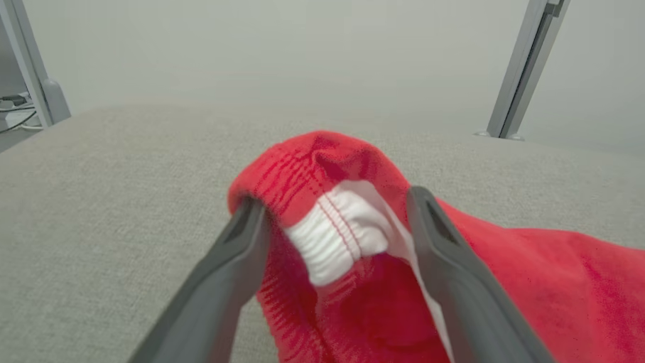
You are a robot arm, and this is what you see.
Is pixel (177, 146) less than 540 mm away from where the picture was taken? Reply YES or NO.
YES.
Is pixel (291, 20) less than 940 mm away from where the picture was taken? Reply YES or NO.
YES.
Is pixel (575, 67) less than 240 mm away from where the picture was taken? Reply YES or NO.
NO.
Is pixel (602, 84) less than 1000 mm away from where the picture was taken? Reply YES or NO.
YES.
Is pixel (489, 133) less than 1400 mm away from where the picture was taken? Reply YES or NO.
YES.
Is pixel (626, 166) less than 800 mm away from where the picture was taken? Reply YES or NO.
YES.
